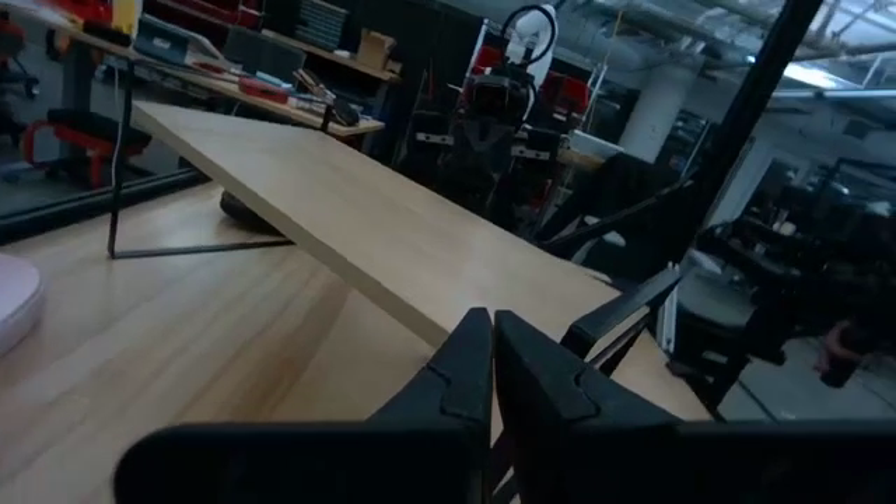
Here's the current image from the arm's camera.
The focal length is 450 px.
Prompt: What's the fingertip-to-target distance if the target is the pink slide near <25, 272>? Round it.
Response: About 15 in

